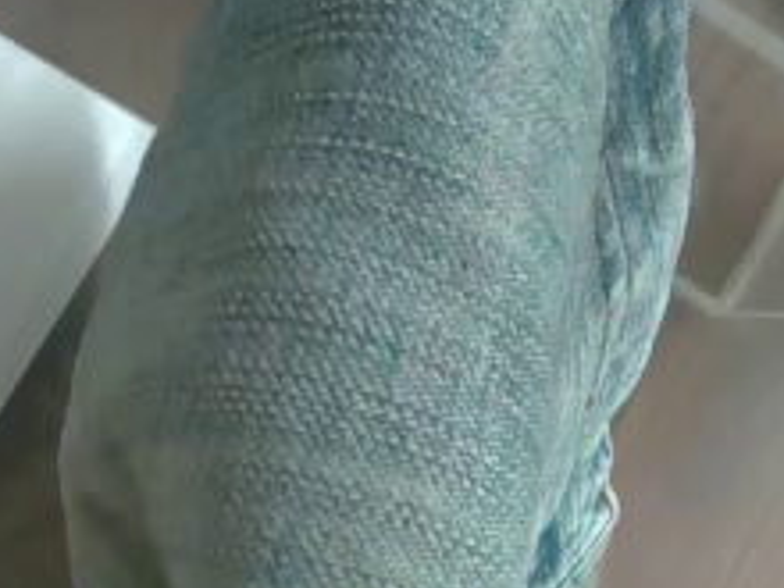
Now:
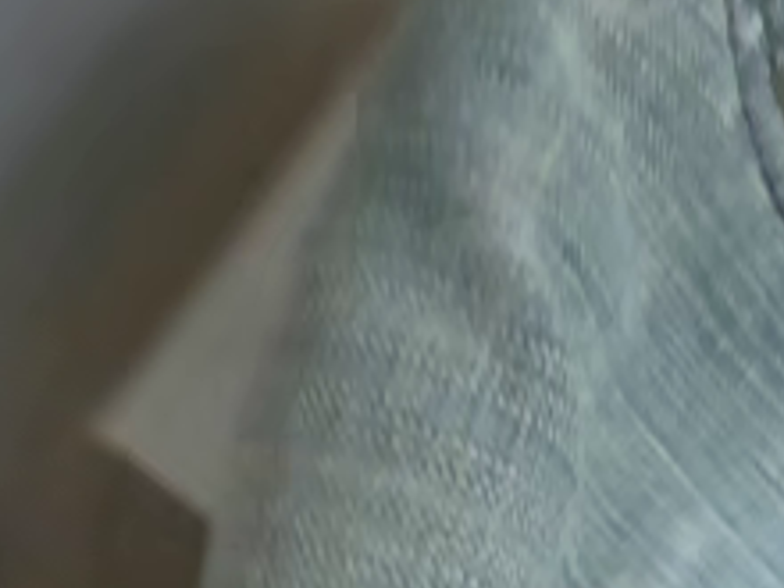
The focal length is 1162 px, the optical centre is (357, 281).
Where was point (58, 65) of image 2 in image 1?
out of view
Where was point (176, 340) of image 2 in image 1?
out of view
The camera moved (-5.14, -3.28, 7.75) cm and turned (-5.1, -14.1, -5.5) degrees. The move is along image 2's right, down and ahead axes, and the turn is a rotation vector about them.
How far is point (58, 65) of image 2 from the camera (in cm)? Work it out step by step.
In image 1: out of view, so can't triangulate
Depth ≈ 22.9 cm
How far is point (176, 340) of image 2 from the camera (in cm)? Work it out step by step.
In image 1: out of view, so can't triangulate
Depth ≈ 22.3 cm
